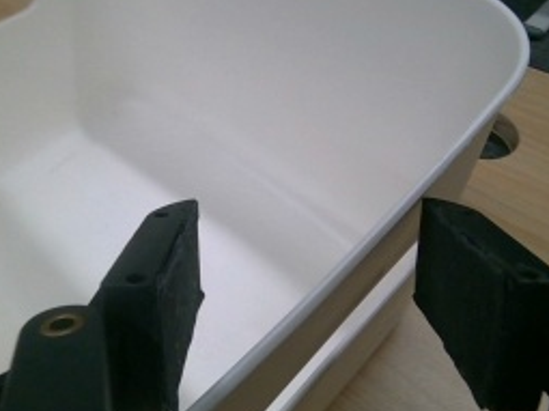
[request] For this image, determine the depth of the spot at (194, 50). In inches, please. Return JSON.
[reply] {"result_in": 10.8}
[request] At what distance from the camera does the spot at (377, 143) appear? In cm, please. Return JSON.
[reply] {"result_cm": 23.2}
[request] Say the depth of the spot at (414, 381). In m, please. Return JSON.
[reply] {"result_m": 0.213}
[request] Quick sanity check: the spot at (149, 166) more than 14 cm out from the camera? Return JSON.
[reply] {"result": true}
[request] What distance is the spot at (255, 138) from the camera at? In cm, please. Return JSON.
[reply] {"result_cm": 28.3}
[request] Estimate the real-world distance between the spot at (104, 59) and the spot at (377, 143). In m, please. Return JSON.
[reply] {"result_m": 0.192}
